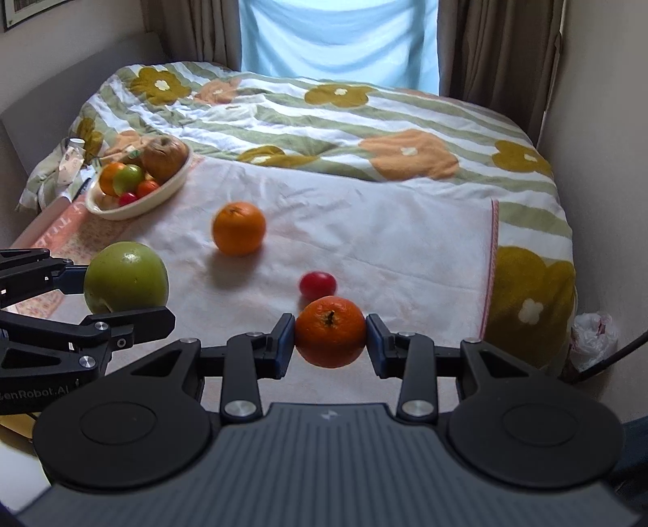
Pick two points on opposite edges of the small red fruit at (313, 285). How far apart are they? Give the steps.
True span ~ 3.5 cm
Edge pixels: (299, 291), (335, 278)
Span in pixels = sqrt((335 - 299)**2 + (291 - 278)**2) = 38 px
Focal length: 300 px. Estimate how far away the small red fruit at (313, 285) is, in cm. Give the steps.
Distance = focal length * true span / span in pixels = 300 * 3.5 / 38 = 27.6 cm
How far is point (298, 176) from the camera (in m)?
0.425
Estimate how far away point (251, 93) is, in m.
1.129
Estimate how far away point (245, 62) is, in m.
1.536
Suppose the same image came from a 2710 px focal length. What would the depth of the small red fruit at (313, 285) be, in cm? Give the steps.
Distance = focal length * true span / span in pixels = 2710 * 3.5 / 38 = 249.6 cm
